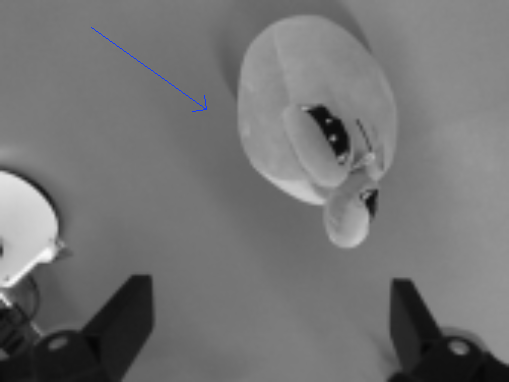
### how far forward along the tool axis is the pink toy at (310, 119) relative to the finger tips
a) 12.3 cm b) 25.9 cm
a) 12.3 cm

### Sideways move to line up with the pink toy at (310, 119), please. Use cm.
right 1.9 cm

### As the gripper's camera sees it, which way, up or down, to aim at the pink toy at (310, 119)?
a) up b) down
a) up

